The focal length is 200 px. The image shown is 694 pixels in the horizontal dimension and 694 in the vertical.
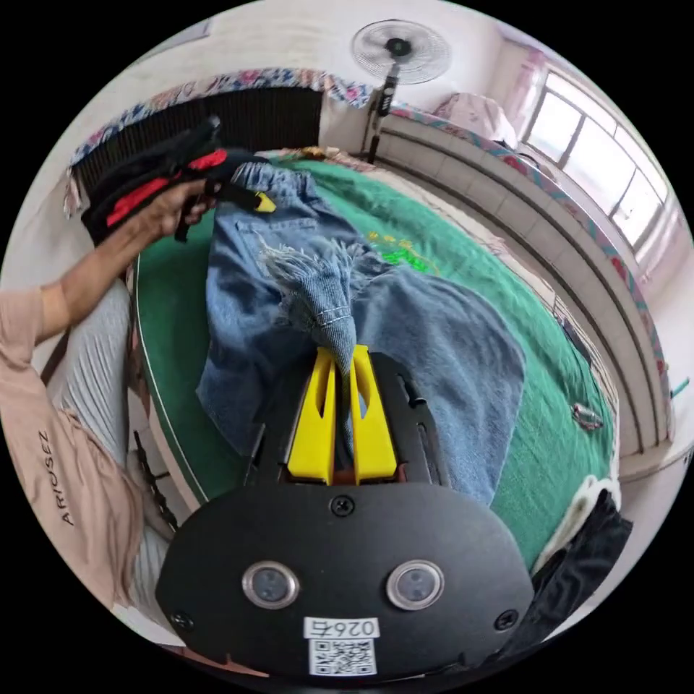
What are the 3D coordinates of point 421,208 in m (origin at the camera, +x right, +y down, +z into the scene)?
(0.206, -0.409, 0.482)

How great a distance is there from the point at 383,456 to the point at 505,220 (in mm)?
1429

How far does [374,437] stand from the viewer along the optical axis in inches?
2.74

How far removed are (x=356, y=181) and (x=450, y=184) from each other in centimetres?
89.5

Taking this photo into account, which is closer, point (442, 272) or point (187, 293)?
point (187, 293)

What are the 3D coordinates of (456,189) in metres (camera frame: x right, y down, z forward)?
(0.668, -1.009, 0.925)

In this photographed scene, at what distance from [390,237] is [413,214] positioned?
0.458ft

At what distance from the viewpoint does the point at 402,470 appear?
0.194 feet

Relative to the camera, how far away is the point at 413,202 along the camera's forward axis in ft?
1.639

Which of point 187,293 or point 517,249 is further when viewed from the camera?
point 517,249

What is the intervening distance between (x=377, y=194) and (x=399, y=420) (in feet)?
2.120

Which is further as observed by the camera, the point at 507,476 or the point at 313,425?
the point at 507,476

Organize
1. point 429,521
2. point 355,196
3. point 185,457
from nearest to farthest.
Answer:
1. point 429,521
2. point 185,457
3. point 355,196

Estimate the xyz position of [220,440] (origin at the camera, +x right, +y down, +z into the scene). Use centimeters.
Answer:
(-14.9, 10.3, 19.3)

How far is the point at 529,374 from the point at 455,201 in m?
1.257

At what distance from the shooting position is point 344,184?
1.670 ft

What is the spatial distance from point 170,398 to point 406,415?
0.942 ft

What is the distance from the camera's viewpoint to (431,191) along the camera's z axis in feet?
3.420

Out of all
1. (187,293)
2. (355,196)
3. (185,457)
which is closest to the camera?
(185,457)

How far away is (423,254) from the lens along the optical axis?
0.396 m

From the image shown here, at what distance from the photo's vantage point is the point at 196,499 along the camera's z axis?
0.514ft

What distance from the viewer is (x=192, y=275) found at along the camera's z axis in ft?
0.945

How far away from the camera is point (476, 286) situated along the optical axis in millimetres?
373
